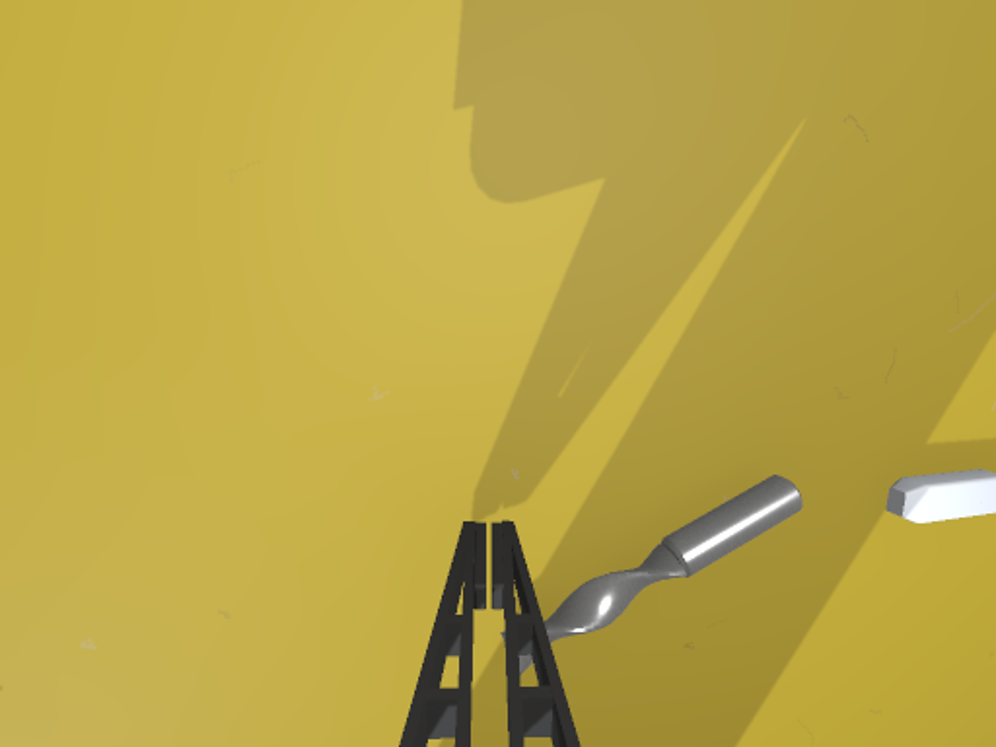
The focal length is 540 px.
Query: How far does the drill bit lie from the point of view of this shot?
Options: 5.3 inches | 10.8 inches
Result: 5.3 inches
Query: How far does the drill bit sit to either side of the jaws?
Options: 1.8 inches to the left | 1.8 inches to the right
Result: 1.8 inches to the right
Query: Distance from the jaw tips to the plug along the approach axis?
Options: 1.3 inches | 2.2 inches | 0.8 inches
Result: 1.3 inches
